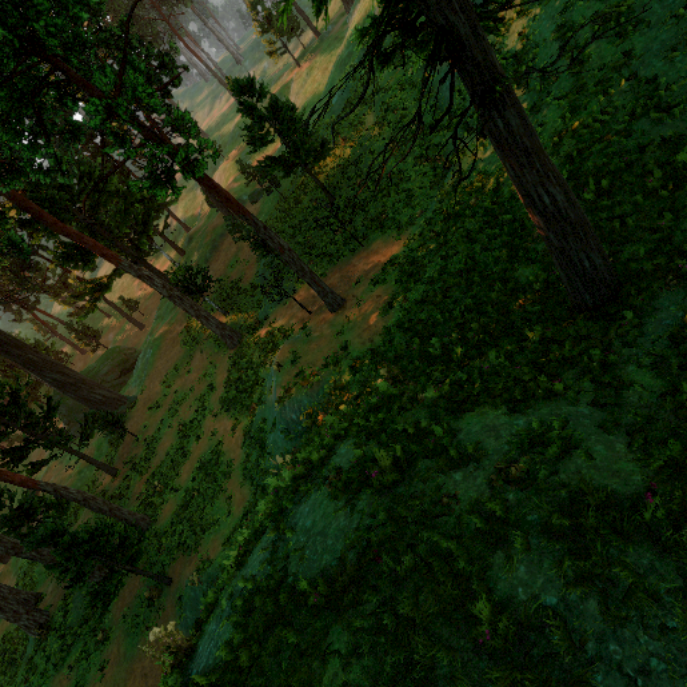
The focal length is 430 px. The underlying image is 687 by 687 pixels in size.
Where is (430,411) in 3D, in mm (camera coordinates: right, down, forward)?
(1685, 1281, 8388)

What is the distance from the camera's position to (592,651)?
3.72m

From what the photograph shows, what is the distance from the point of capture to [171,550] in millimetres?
21268

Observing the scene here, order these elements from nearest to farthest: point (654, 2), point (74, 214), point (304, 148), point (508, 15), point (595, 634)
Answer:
1. point (595, 634)
2. point (654, 2)
3. point (508, 15)
4. point (304, 148)
5. point (74, 214)

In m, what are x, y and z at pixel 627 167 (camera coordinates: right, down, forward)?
(7.13, -4.45, 10.28)

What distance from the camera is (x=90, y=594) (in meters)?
17.4

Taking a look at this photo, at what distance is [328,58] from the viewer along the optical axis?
145 feet

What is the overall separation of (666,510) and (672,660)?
4.83 ft

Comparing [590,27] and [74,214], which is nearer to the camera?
[590,27]

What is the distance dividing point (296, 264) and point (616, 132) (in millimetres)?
12301

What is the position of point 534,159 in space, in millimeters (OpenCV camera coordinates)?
(3388, -3290, 7293)

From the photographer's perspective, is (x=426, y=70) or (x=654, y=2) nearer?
(x=426, y=70)

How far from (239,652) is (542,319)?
28.7 feet

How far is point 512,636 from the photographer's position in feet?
13.2

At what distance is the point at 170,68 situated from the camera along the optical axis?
29591 mm

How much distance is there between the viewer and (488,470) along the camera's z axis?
594 centimetres

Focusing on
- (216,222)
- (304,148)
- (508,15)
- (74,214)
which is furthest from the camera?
(216,222)

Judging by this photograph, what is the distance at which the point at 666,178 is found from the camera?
30.6 feet

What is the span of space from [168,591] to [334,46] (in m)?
51.2

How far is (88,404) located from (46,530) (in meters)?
18.1

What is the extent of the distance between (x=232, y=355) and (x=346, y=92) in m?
21.2

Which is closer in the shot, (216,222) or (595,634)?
(595,634)

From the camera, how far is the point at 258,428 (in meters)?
21.0
